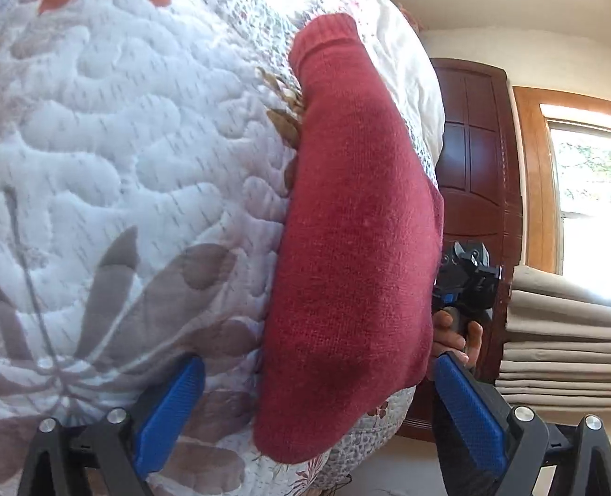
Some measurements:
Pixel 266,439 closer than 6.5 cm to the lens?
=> No.
